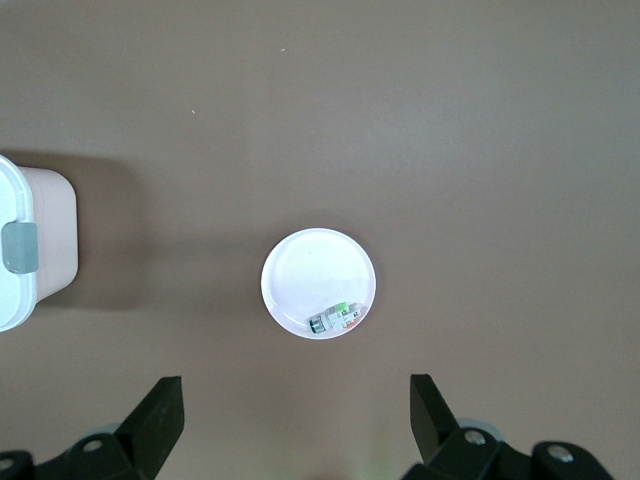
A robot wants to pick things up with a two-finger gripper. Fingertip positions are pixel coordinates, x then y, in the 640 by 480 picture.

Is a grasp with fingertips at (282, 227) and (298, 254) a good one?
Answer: Yes

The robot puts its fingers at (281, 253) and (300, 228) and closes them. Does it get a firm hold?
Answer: No

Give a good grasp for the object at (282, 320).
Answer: [[323, 267], [356, 224]]

